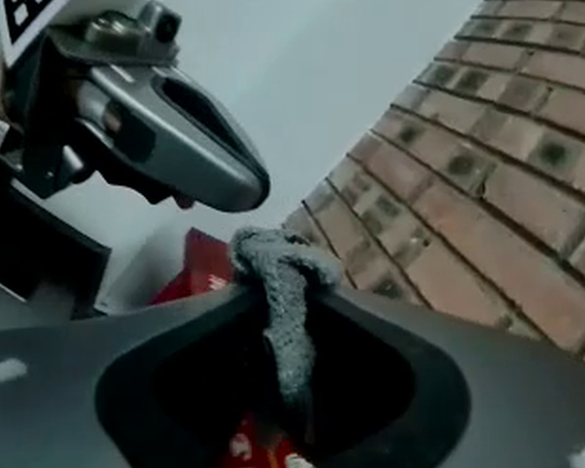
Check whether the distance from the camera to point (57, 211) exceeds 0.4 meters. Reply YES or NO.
YES.
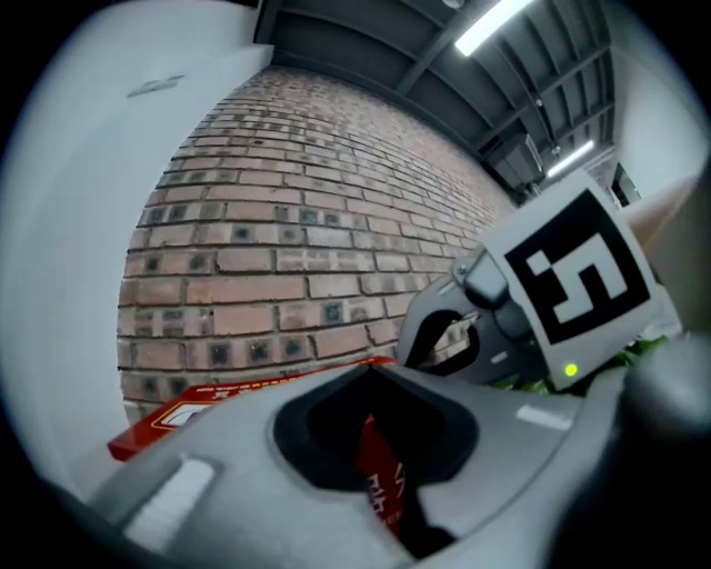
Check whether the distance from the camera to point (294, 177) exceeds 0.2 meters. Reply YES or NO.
YES.
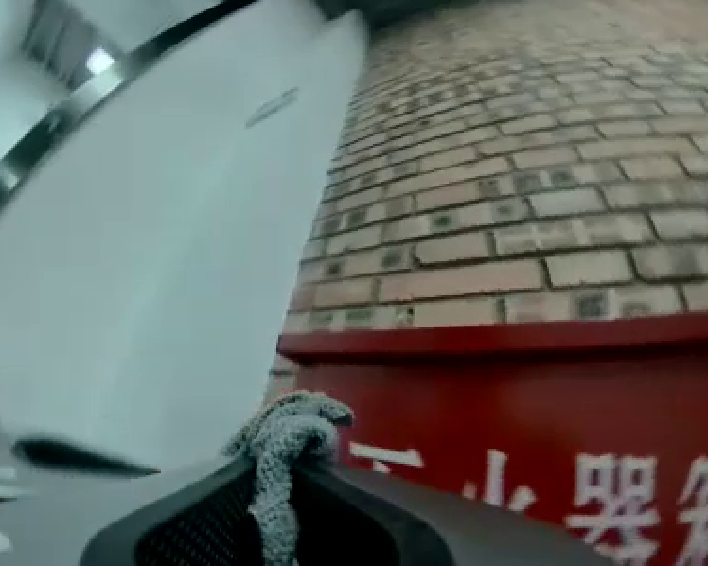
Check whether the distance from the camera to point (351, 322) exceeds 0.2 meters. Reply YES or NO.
YES.
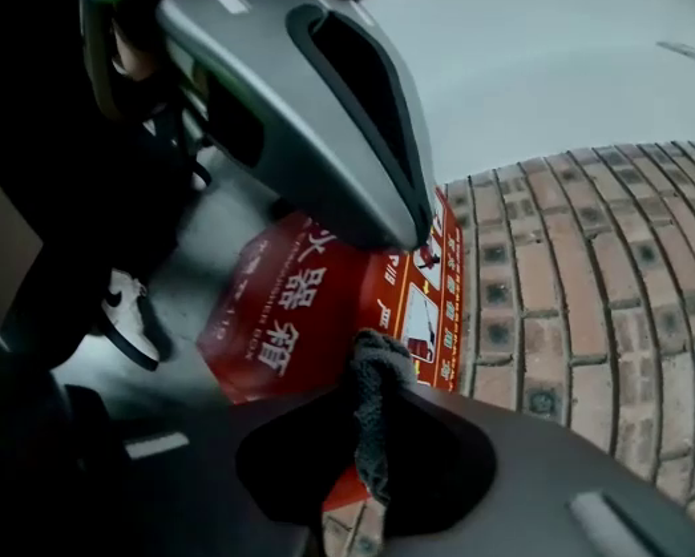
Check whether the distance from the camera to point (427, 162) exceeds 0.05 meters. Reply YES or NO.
YES.
